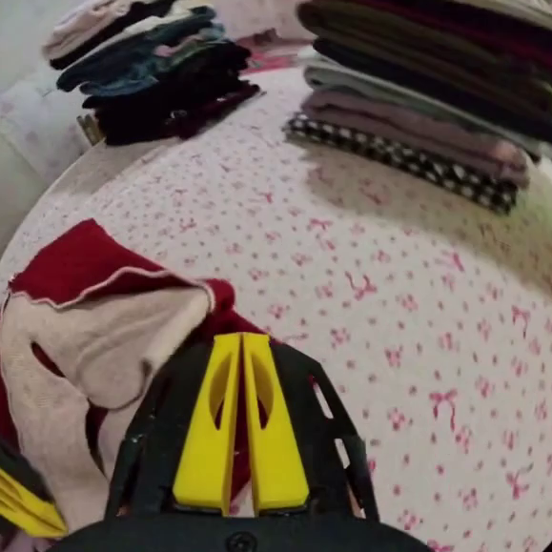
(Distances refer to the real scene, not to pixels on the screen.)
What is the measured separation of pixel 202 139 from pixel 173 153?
65mm

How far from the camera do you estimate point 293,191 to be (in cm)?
35.1

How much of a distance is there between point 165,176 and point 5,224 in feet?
6.270

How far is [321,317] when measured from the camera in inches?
9.19

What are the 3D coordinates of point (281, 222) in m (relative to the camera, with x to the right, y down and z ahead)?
(0.007, -0.062, 0.316)

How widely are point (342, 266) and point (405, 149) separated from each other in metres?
0.213

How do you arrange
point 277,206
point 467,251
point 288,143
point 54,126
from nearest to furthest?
point 467,251
point 277,206
point 288,143
point 54,126

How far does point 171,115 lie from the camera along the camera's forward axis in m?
0.519

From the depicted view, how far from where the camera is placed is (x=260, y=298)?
25.5cm

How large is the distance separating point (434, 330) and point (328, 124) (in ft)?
1.071

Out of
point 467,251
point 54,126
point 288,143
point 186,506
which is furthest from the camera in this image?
point 54,126

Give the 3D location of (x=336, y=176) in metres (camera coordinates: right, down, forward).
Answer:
(0.083, -0.135, 0.359)

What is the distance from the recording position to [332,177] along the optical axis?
0.359 meters

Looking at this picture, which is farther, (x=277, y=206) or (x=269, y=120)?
(x=269, y=120)

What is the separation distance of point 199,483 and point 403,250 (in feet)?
0.907

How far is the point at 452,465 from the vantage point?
143 millimetres

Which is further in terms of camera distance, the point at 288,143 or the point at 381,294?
the point at 288,143

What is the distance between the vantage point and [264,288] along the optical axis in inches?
10.30

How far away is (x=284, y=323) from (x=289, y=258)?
0.075 metres

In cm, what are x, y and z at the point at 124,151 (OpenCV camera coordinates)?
(-37.1, -34.4, 60.1)

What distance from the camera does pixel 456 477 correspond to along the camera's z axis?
5.41 inches

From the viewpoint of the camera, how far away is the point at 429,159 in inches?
12.66

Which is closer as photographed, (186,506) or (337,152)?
(186,506)
